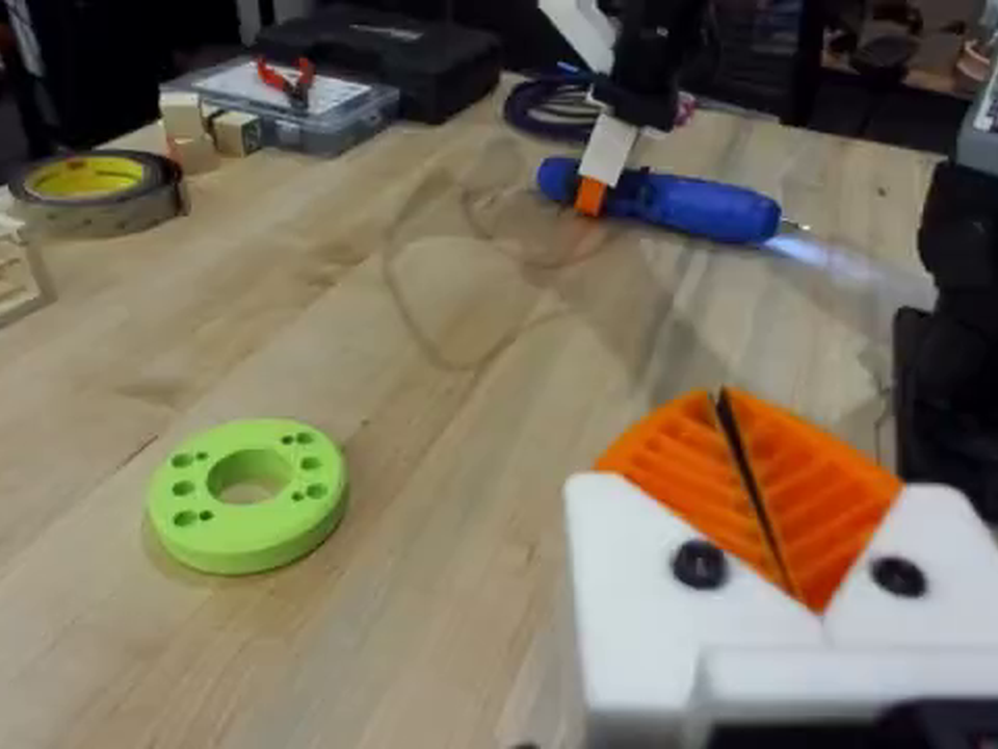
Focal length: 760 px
What's the grasp width for the lime-green disc at (x=246, y=492)? (in centimetres) Answer in JSON.
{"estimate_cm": 8.7}

